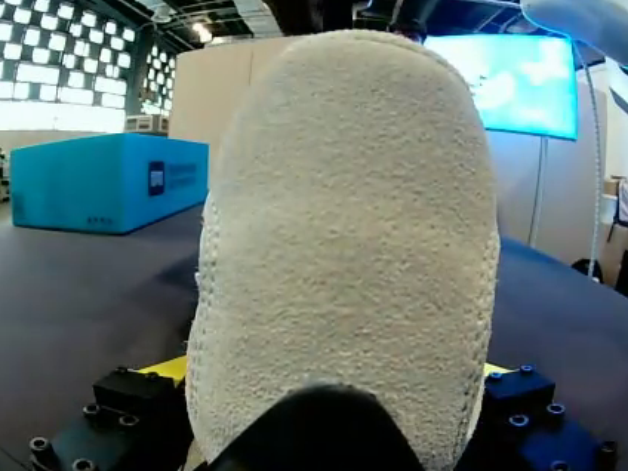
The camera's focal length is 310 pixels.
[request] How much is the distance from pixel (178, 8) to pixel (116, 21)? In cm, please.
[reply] 142.6
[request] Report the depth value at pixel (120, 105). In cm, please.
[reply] 505.8
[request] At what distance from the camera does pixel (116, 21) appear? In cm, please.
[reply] 416.7
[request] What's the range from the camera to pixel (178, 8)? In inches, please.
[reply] 166.7
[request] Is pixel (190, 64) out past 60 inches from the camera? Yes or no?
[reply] Yes
